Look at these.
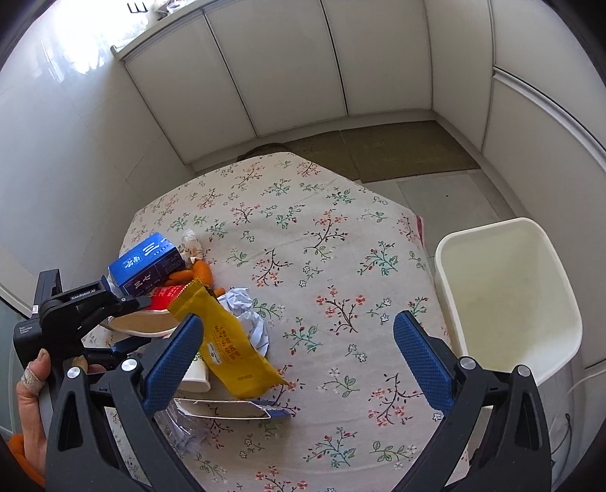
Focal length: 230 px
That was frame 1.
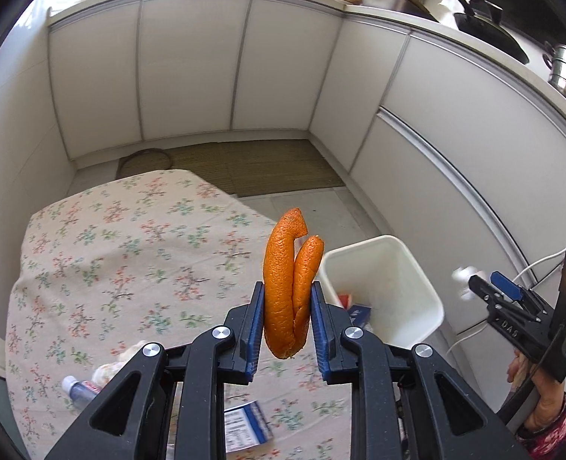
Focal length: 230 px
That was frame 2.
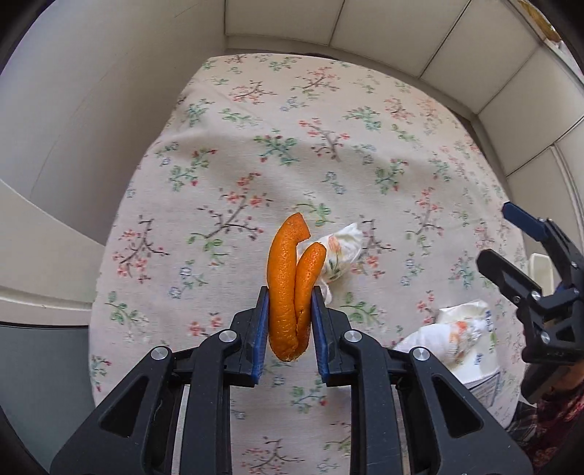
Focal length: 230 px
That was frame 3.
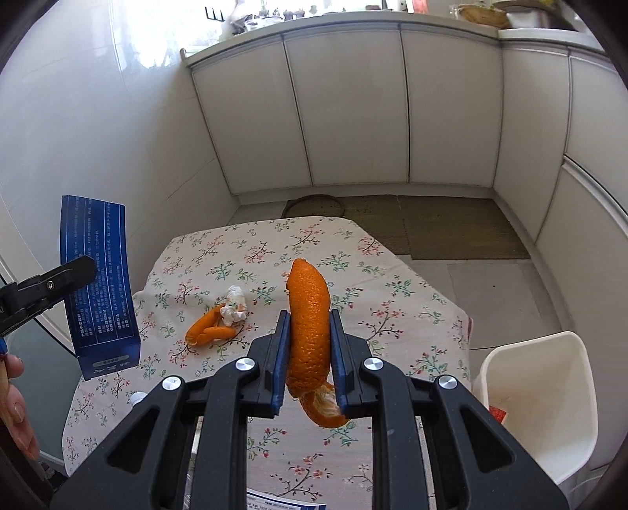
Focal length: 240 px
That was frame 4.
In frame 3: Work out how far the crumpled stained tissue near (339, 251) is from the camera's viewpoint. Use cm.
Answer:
15.6cm
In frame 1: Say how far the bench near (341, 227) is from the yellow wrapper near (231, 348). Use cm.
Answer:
20.6cm
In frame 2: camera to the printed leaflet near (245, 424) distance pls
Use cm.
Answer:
19.6cm
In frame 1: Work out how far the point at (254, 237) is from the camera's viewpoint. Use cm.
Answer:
33.7cm
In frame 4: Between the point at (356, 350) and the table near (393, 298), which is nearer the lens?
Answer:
the point at (356, 350)
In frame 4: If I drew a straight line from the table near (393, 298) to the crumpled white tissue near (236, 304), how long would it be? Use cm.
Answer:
22.2cm
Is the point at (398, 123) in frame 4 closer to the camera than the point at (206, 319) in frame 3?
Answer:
no
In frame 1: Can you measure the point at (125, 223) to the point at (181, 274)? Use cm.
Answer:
53.5cm
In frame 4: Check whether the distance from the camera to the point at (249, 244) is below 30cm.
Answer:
no
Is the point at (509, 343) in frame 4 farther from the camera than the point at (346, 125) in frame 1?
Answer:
no
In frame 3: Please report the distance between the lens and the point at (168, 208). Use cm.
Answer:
17.6cm
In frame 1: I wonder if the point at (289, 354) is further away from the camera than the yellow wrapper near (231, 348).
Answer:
yes
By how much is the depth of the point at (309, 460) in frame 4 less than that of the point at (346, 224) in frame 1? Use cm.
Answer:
12.2cm
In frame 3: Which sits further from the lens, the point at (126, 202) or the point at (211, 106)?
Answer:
the point at (211, 106)
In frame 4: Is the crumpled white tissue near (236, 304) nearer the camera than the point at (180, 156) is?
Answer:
yes
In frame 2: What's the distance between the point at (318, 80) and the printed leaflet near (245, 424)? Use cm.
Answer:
118.0cm
